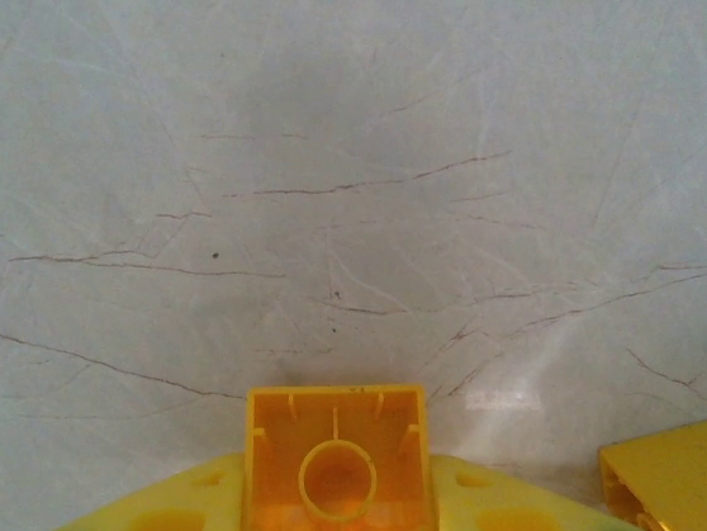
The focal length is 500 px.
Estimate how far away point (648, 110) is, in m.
0.084
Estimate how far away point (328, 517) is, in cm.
7.7
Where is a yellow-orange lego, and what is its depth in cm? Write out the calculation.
Location: (338, 503)
Edge pixels: (246, 489), (429, 484)
Size in pixels = √((429 - 246)² + (489 - 484)²) = 183 px
True size ≈ 2.9 cm
Distance from the camera = focal length × true size / size in pixels = 500 × 2.9 / 183 = 7.9 cm
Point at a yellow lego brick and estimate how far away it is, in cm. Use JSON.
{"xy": [677, 483], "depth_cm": 9.2}
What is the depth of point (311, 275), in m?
0.091
